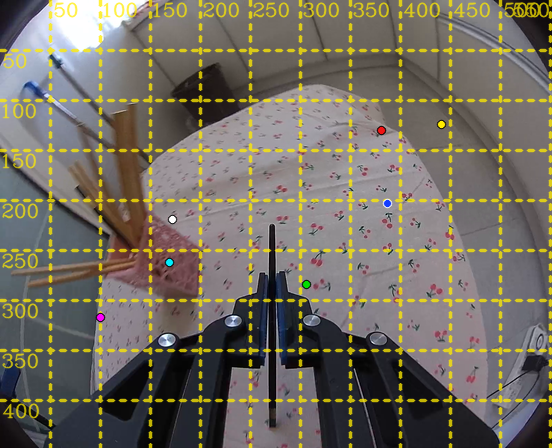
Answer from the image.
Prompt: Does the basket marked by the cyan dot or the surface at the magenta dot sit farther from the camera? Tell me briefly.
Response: The surface at the magenta dot.

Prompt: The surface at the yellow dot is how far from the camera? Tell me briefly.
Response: Its depth is about 50.8 centimeters.

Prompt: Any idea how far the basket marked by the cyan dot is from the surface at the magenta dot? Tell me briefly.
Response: Around 29.5 centimeters.

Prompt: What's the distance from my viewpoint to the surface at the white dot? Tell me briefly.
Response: Maybe 33.2 centimeters.

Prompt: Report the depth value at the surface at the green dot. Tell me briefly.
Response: The surface at the green dot sits about 20.4 centimeters away.

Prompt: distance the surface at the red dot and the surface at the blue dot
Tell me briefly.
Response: About 13.4 centimeters, straight-line.

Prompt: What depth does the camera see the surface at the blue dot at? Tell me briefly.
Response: The camera is 21.0 centimeters from the surface at the blue dot.

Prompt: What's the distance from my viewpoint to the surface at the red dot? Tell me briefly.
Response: 26.2 centimeters or so.

